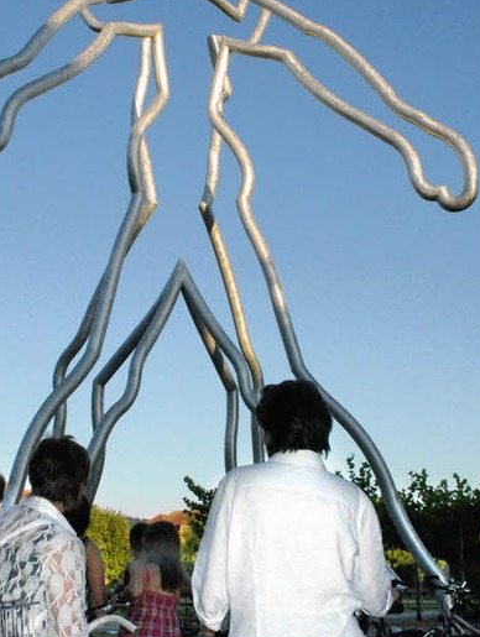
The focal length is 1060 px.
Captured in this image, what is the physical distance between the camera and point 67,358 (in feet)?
24.3

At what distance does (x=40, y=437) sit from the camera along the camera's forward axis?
22.1ft

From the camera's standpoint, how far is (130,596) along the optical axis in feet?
16.9

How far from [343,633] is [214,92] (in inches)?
220

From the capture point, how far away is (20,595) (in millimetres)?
3072

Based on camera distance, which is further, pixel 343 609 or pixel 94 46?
pixel 94 46

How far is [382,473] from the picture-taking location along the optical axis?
7.30m

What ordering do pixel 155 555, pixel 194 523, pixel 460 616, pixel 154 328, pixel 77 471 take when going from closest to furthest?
pixel 77 471, pixel 155 555, pixel 460 616, pixel 154 328, pixel 194 523

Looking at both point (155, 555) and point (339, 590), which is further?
point (155, 555)

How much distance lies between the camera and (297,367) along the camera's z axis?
7494 mm

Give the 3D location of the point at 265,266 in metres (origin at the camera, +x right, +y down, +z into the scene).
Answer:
(0.18, -0.38, 7.79)

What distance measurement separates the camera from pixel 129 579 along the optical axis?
5405 millimetres

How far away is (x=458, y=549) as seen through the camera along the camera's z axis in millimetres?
24259

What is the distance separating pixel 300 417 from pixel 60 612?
0.94 m

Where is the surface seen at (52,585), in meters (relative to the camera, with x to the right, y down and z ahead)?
(-0.56, 0.80, 3.15)

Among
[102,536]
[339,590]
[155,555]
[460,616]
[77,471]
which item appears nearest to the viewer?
[339,590]

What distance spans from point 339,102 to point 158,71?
1.32 m

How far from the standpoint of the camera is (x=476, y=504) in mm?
24512

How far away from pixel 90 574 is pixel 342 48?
444cm

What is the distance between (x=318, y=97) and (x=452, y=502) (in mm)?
18498

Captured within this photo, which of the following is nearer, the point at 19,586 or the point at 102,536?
the point at 19,586

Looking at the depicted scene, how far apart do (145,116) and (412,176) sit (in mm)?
1926

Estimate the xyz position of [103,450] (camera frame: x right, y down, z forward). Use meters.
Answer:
(-0.91, 0.88, 7.03)
